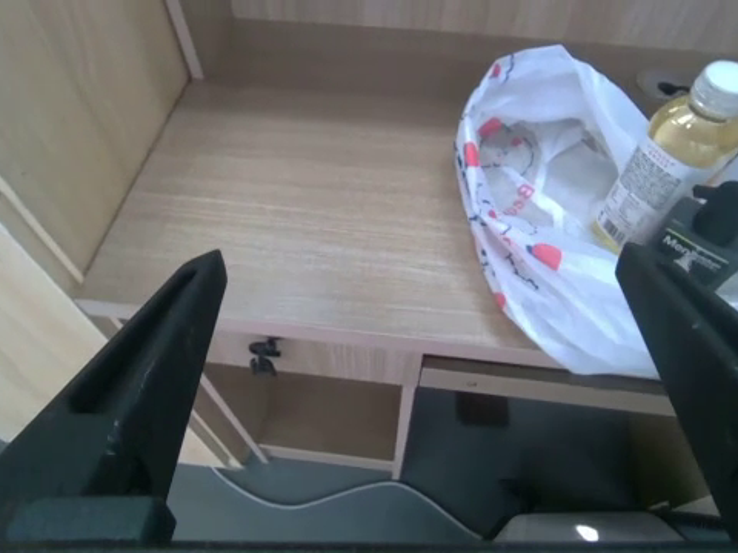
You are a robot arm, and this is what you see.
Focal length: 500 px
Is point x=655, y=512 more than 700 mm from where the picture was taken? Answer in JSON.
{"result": true}

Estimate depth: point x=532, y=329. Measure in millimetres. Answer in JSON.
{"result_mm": 403}

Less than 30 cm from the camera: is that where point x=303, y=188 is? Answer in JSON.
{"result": false}

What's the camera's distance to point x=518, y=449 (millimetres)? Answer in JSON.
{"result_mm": 1052}

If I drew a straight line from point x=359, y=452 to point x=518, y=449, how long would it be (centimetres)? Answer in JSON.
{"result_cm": 35.6}

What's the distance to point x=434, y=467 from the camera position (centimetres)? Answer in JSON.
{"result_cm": 102.9}

